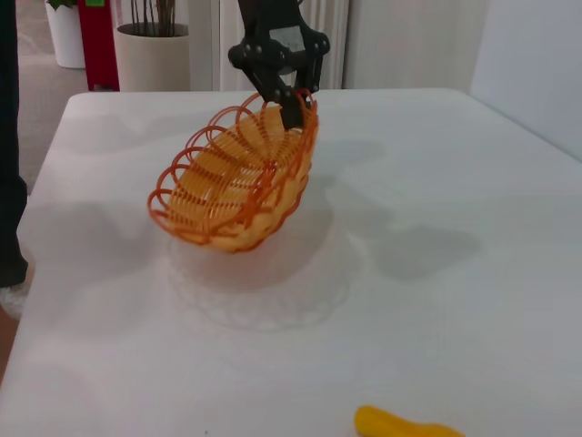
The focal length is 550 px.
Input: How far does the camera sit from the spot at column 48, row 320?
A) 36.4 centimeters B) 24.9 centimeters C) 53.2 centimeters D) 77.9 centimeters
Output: A
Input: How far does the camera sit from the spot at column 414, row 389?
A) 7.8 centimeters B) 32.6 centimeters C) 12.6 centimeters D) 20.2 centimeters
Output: B
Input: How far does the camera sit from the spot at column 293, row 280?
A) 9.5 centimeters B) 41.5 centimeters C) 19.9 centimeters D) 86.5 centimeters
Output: B
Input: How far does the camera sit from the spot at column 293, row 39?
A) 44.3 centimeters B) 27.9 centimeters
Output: A
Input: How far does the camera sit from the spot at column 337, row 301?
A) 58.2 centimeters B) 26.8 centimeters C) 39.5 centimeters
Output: C
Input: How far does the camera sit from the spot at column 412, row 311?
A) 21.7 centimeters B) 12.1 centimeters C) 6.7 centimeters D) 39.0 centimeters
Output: D
